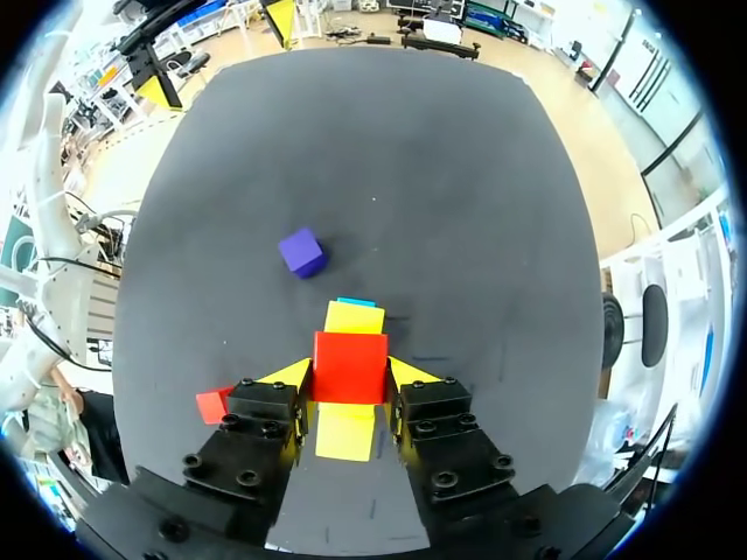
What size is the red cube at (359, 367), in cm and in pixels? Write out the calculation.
True span ≈ 3.1 cm
Opposite edges: (312, 366), (386, 369)
Span in pixels = √((386 − 312)² + (369 − 366)²) = 74 px
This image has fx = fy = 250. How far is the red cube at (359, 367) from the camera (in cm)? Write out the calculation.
Distance from the camera = focal length × true span ÷ span in pixels = 250 × 3.1 ÷ 74 = 10.5 cm
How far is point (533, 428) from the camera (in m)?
0.174
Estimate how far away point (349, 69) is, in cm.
30.8
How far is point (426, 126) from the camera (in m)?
0.267
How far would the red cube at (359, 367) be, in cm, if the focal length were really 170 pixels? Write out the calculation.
Distance from the camera = focal length × true span ÷ span in pixels = 170 × 3.1 ÷ 74 = 7.1 cm
